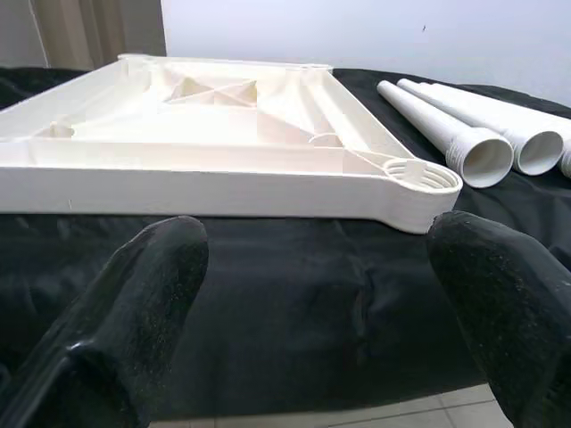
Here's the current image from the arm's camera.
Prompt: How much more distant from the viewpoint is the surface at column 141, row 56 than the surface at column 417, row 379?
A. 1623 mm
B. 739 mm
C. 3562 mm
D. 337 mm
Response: D

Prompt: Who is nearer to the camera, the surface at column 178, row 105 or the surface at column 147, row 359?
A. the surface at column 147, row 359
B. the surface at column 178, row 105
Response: A

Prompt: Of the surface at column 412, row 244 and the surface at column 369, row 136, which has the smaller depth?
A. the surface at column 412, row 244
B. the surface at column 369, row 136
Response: A

